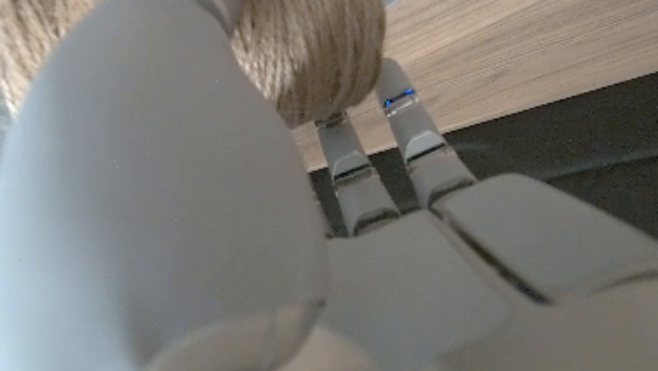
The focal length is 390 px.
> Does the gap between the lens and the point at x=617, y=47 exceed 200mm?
yep
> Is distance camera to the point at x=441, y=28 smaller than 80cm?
yep
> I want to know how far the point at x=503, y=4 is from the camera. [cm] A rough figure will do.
It's 36cm away.
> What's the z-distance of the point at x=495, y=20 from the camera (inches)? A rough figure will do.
The camera is 15in from the point at x=495, y=20.
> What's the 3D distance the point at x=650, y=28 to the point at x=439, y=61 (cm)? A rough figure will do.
I get 17cm.
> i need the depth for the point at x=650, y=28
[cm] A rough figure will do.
Maybe 38cm.
